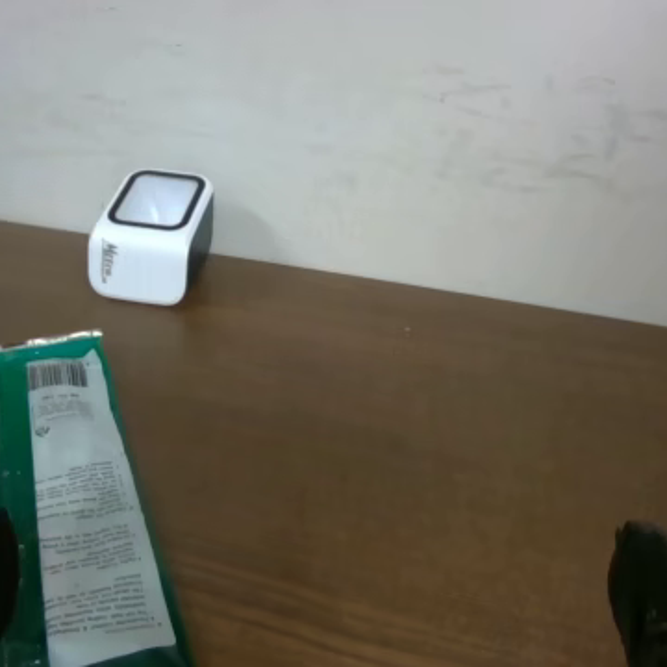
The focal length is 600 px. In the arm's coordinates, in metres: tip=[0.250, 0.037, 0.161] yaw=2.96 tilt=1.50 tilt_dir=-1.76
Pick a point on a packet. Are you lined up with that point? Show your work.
Packet: at (63, 519)
Where the gripper would land if it went straight down: below the picture
Gap right in the picture ~ -0.109 m
Gap up in the picture ~ 0.155 m
Picture right, in the arm's axes = (cos(yaw), sin(yaw)) = (cos(2.96), sin(2.96)) = (-0.984, 0.181)
Picture up, in the arm's axes = (-sin(yaw), cos(yaw)) = (-0.181, -0.984)
Move = gap right * picture right + gap up * picture up = -0.109 * (-0.984, 0.181) + 0.155 * (-0.181, -0.984) = (0.079, -0.172) m
Target = tip + move = (0.250, 0.037) + (0.079, -0.172) = (0.329, -0.135) m
Distance to move = sqrt(0.079**2 + (-0.172)**2) = 0.189 m
Lined up (within 0.02 m)? 0.189 >= 0.02, so no
